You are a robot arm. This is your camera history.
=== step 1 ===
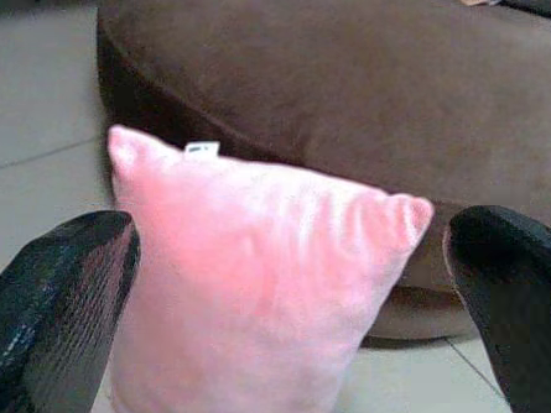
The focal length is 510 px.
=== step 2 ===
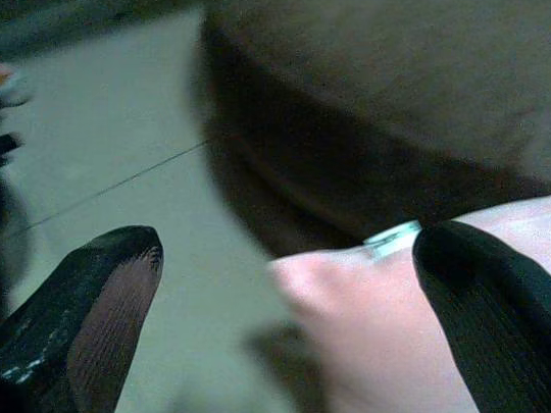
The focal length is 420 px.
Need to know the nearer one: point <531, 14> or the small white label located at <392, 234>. The small white label located at <392, 234>
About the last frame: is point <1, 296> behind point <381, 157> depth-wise Yep
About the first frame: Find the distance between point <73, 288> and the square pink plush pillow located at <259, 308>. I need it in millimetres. Approximately 356 millimeters
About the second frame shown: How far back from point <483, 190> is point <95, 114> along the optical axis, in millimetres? Approximately 516 millimeters
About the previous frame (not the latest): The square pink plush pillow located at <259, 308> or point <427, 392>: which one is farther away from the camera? Point <427, 392>
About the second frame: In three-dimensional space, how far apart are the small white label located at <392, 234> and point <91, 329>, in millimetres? Approximately 235 millimeters
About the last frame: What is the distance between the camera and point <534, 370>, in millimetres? Approximately 64 millimeters
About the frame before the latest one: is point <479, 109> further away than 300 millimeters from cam Yep
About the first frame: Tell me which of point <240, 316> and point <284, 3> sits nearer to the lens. Point <240, 316>
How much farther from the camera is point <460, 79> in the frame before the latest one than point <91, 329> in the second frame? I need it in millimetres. 439 millimeters
